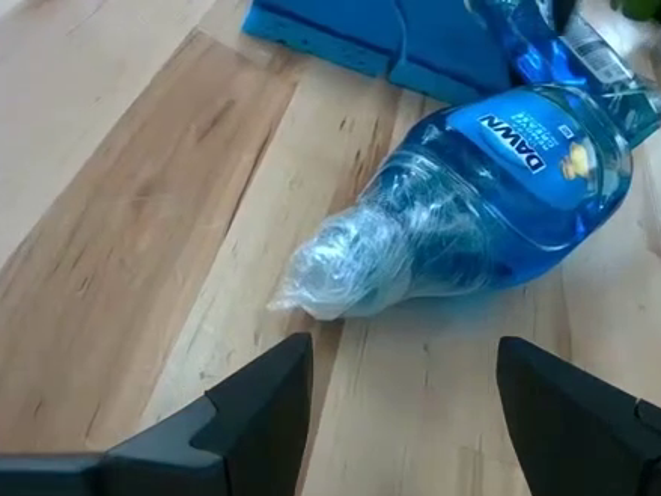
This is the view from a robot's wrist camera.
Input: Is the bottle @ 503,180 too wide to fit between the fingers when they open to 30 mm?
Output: yes
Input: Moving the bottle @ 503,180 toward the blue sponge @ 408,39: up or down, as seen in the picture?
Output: up
